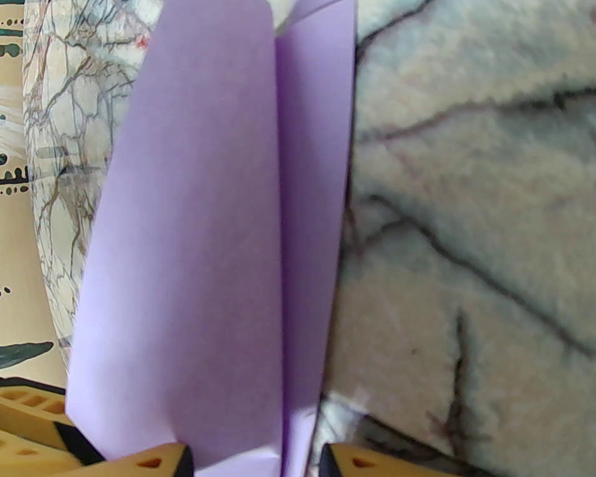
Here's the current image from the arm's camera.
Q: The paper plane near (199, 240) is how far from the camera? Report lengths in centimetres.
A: It's 8.0 centimetres away.
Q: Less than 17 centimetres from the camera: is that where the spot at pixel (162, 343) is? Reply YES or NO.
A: YES.
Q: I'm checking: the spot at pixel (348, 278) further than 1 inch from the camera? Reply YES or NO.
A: YES.
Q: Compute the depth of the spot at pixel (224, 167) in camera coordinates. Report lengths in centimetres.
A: About 7.8 centimetres from the camera.
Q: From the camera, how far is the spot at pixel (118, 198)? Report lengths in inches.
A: Close to 2.8 inches.
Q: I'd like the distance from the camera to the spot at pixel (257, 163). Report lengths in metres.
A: It's 0.082 metres away.
